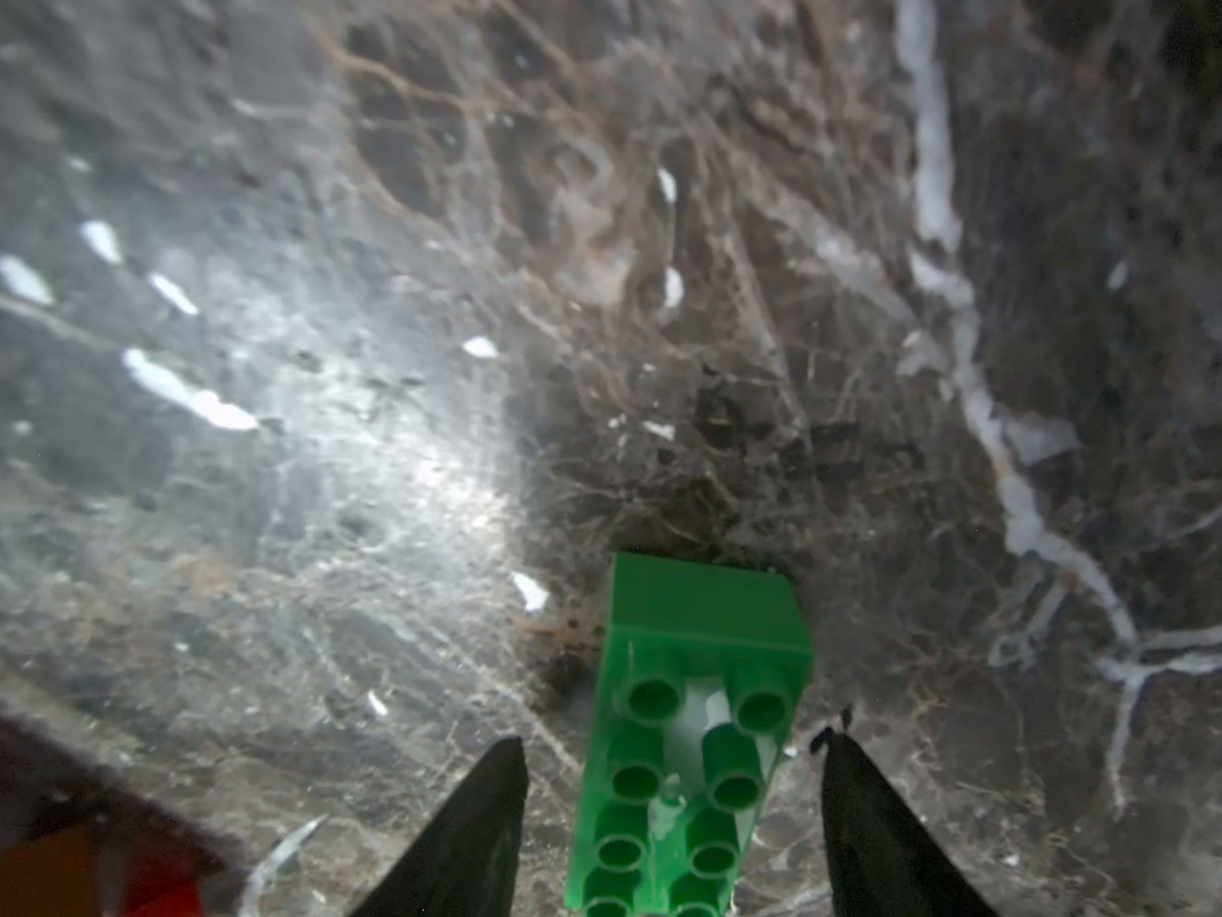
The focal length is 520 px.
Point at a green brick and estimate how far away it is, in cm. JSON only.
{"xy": [709, 651], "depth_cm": 7.6}
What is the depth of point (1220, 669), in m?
0.109
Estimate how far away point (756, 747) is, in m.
0.081
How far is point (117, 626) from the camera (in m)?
0.092
